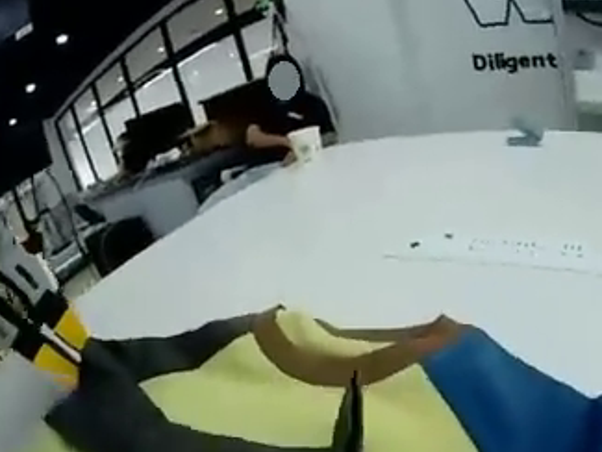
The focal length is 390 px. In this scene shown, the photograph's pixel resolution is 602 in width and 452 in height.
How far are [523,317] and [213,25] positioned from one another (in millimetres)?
4896

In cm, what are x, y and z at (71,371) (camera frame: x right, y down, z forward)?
(-16.1, 9.0, 22.3)

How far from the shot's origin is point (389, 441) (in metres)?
0.137

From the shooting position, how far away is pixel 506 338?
18.3 cm

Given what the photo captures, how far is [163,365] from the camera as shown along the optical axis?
0.710 feet

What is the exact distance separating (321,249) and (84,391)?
0.667 ft

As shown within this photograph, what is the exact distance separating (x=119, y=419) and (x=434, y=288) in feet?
0.666

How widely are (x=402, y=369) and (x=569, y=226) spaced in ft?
0.731

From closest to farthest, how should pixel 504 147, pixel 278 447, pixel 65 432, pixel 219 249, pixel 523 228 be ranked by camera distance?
pixel 278 447 < pixel 65 432 < pixel 523 228 < pixel 219 249 < pixel 504 147

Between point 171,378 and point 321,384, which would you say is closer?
point 321,384

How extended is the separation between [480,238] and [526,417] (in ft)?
0.580

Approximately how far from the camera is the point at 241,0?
4.165 m

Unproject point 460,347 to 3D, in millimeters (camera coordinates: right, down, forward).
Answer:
(78, 57, 173)

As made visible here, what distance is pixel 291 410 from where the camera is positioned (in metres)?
0.164

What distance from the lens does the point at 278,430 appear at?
0.154m

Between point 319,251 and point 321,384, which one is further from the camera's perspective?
point 319,251

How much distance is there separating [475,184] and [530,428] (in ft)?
1.004

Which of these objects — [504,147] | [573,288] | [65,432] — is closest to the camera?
[65,432]

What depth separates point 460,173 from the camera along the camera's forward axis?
1.387 ft

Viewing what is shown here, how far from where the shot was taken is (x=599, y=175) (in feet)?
1.257

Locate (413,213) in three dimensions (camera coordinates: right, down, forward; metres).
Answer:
(0.100, -0.013, 0.342)

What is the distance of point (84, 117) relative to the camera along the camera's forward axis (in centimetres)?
424.3

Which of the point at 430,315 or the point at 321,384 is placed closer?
the point at 321,384
